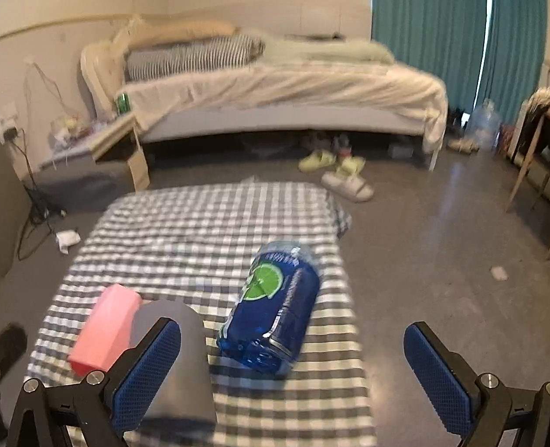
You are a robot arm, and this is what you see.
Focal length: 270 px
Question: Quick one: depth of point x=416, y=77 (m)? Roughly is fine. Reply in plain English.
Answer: Point x=416, y=77 lies at roughly 1.23 m from the camera.

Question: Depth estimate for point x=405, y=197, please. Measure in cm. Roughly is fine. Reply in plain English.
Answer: Along the camera's viewing axis, point x=405, y=197 is 129 cm out.

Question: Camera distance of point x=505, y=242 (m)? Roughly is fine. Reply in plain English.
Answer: The z-distance from the camera to point x=505, y=242 is 1.00 m.

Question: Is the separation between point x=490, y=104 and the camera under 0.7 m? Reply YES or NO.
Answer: NO

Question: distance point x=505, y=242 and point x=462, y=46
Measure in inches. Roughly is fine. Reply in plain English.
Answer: distance from point x=505, y=242 to point x=462, y=46 is roughly 108 in

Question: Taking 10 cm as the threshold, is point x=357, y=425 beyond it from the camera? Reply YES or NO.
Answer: YES

